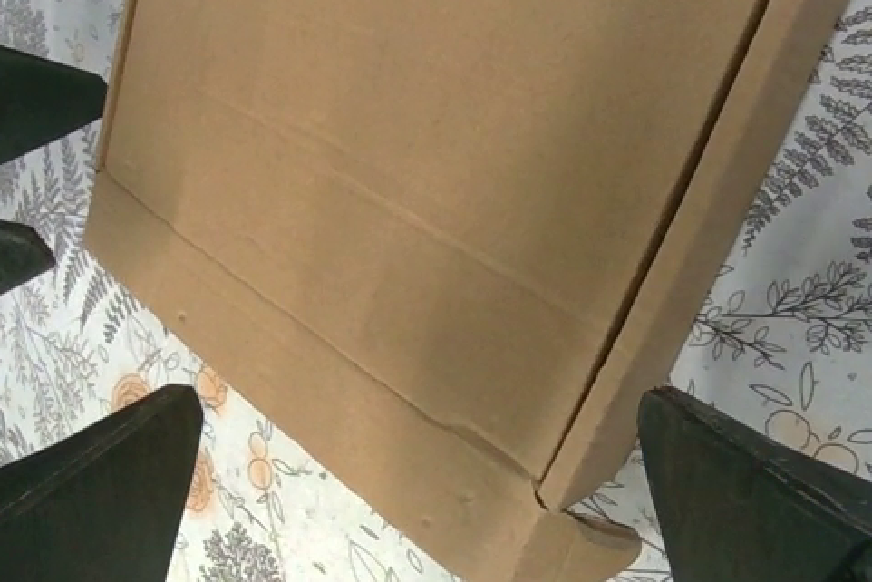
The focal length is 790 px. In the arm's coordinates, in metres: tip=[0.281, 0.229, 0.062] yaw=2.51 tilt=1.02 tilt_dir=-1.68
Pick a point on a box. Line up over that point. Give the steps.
Box: at (465, 62)
Going straight down, the gripper lands at: (487, 390)
Offset right in the picture ≈ -0.004 m
Offset up in the picture ≈ 0.069 m
Picture right, in the arm's axes = (cos(yaw), sin(yaw)) = (cos(2.51), sin(2.51)) = (-0.807, 0.590)
Picture up, in the arm's axes = (-sin(yaw), cos(yaw)) = (-0.590, -0.807)
Move = offset right × picture right + offset up × picture up = -0.004 × (-0.807, 0.590) + 0.069 × (-0.590, -0.807) = (-0.037, -0.058) m
Goal = tip + move = (0.281, 0.229) + (-0.037, -0.058) = (0.244, 0.171) m
Length of the move = √((-0.037)² + (-0.058)²) = 0.069 m
Lined up before moving (within 0.02 m)? 0.069 ≥ 0.02, so no
